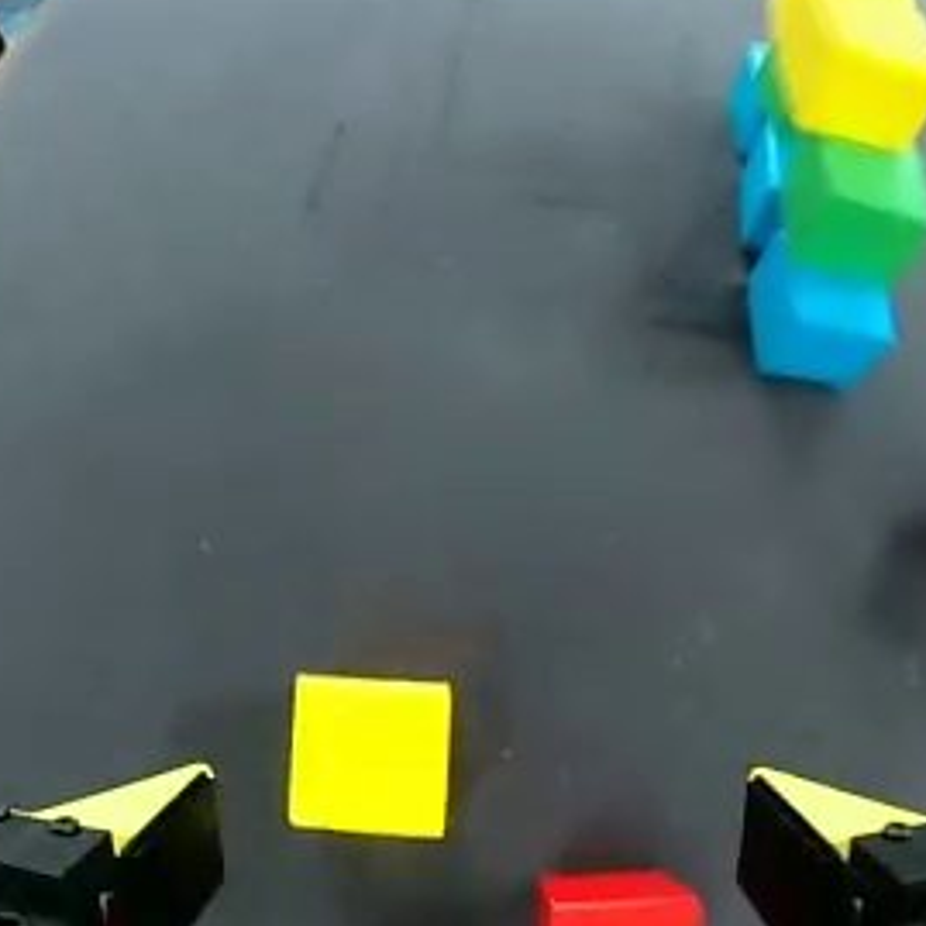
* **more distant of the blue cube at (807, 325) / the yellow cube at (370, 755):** the blue cube
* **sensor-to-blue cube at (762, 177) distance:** 0.183 m
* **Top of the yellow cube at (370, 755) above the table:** 0.030 m
